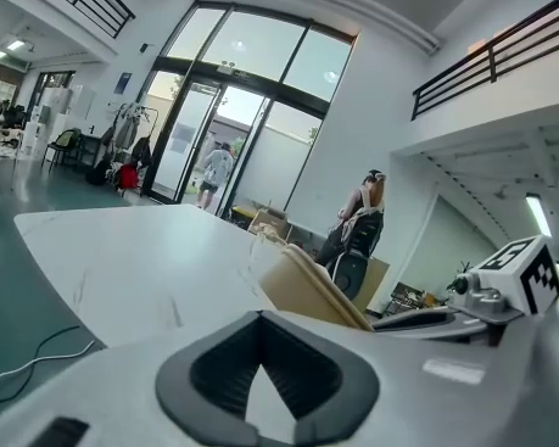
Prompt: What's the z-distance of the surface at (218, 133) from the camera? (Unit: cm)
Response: 302.2 cm

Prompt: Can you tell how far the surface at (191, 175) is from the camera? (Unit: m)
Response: 3.023 m

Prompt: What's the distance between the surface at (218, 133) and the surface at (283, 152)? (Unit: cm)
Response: 124.6 cm

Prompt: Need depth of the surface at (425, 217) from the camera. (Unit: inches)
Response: 115.2 in

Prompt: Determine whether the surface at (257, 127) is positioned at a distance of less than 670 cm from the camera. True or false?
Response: True

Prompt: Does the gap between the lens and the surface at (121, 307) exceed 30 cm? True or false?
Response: False

